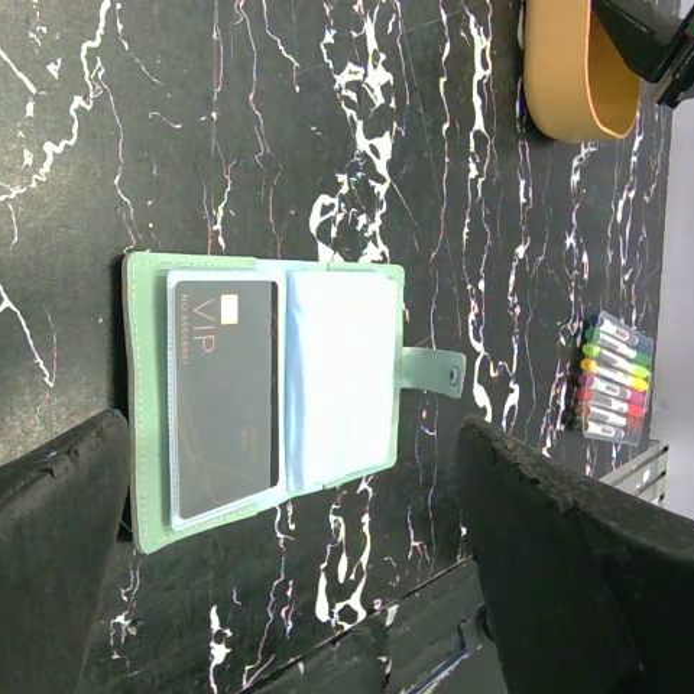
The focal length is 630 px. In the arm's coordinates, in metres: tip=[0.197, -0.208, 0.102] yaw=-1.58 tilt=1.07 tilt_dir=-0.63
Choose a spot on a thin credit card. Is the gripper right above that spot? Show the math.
Thin credit card: at (223, 328)
Going straight down, the gripper lands at: (100, 389)
Offset right in the image ≈ 0.045 m
Offset up in the image ≈ 0.018 m
Image right, in the arm's axes = (cos(yaw), sin(yaw)) = (cos(-1.58), sin(-1.58)) = (-0.009, -1.000)
Image up, in the arm's axes = (-sin(yaw), cos(yaw)) = (1.000, -0.009)
Move = offset right × image right + offset up × image up = 0.045 × (-0.009, -1.000) + 0.018 × (1.000, -0.009) = (0.018, -0.045) m
New position = tip + move = (0.197, -0.208) + (0.018, -0.045) = (0.215, -0.253) m
Length of the move = √(0.018² + (-0.045)²) = 0.048 m
Lined up (within 0.02 m)? 0.048 ≥ 0.02, so no
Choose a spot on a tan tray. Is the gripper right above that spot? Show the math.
Tan tray: at (580, 86)
Going straight down, the gripper lands at: (100, 389)
Offset right in the image ≈ 0.290 m
Offset up in the image ≈ 0.158 m
Image right, in the arm's axes = (cos(yaw), sin(yaw)) = (cos(-1.58), sin(-1.58)) = (-0.009, -1.000)
Image up, in the arm's axes = (-sin(yaw), cos(yaw)) = (1.000, -0.009)
Move = offset right × image right + offset up × image up = 0.290 × (-0.009, -1.000) + 0.158 × (1.000, -0.009) = (0.155, -0.291) m
New position = tip + move = (0.197, -0.208) + (0.155, -0.291) = (0.352, -0.499) m
Length of the move = √(0.155² + (-0.291)²) = 0.330 m
Lined up (within 0.02 m)? 0.330 ≥ 0.02, so no
